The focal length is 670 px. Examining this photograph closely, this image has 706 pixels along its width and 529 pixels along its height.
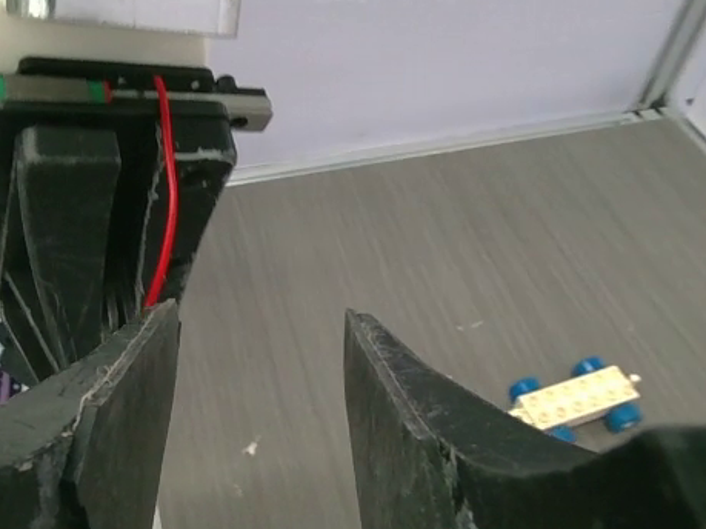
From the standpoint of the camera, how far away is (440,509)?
0.07 metres

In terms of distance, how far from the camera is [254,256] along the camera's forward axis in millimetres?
692

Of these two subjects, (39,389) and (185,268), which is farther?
(185,268)

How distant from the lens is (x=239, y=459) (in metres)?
0.55

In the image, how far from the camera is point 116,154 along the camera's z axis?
15.1 centimetres

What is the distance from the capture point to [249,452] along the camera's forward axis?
1.812 feet

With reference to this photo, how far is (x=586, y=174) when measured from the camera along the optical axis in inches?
31.69

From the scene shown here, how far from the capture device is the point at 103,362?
0.339 ft

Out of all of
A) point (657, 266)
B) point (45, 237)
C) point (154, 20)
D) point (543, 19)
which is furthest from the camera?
point (543, 19)

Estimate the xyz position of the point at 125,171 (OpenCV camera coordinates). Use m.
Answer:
(-0.060, -0.024, 0.168)

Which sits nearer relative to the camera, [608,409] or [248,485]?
[248,485]

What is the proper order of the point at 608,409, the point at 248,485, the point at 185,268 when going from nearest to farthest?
the point at 185,268 < the point at 248,485 < the point at 608,409

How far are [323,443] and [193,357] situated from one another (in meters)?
0.14

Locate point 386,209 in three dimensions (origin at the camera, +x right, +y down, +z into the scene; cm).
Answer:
(3.4, -6.1, 74.7)

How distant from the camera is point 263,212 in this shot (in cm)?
73.2

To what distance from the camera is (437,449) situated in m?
0.07

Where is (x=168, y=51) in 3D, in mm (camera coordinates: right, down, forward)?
(-48, -55, 165)

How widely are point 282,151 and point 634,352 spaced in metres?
0.46

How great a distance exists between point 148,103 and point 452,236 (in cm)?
58.9

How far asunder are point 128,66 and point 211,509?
17.22 inches

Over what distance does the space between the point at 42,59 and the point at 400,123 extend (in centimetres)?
74.1

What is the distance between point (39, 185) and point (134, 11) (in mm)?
54

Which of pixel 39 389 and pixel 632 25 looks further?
pixel 632 25
